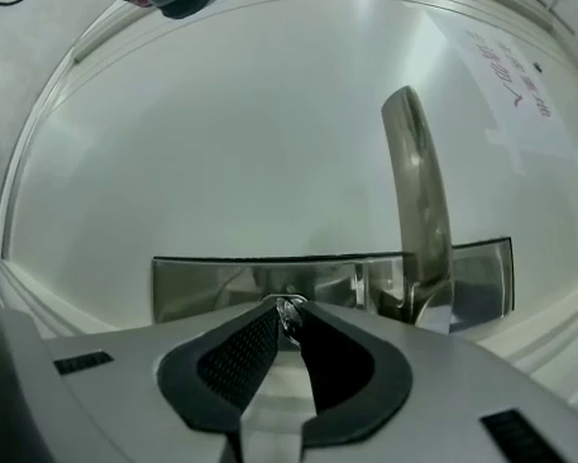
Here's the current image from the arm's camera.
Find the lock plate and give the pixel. (213,290)
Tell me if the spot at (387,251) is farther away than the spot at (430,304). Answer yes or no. Yes
